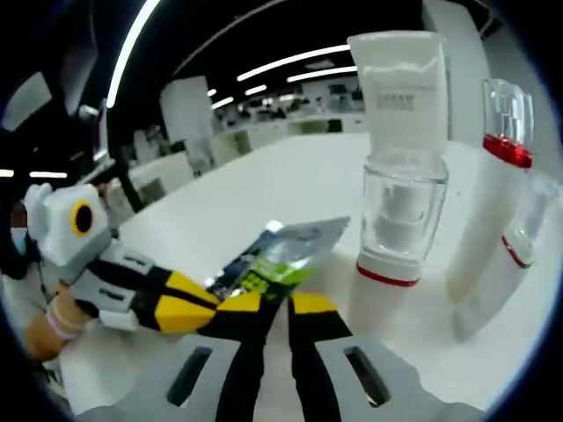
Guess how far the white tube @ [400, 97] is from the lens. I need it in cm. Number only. 7.2
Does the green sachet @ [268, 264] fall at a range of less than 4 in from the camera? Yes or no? no
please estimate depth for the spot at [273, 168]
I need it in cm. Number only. 49.4
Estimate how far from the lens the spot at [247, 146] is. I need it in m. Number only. 3.005
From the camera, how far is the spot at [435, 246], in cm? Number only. 15.1
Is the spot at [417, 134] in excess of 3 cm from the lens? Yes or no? yes
